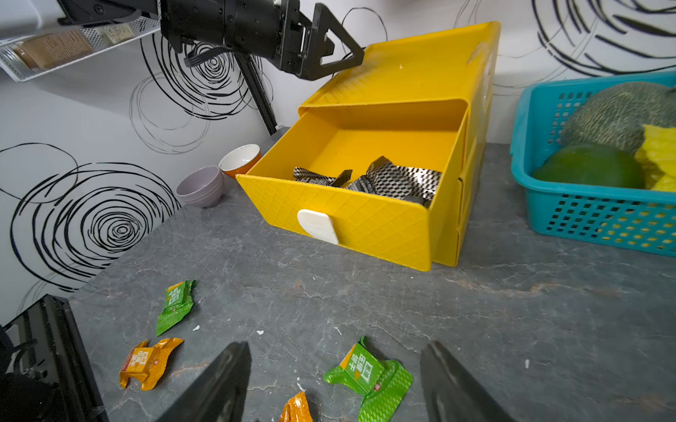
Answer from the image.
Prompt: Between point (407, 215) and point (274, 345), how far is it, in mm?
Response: That's roughly 281 millimeters.

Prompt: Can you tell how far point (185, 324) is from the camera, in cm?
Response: Maybe 40.5 centimeters.

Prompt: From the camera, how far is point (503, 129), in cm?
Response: I'd estimate 51.9 centimeters.

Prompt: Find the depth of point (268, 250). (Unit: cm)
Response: It's roughly 47.4 centimeters from the lens.

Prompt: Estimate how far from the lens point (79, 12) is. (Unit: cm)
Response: I'd estimate 20.9 centimeters.

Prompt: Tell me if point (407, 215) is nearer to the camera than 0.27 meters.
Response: yes

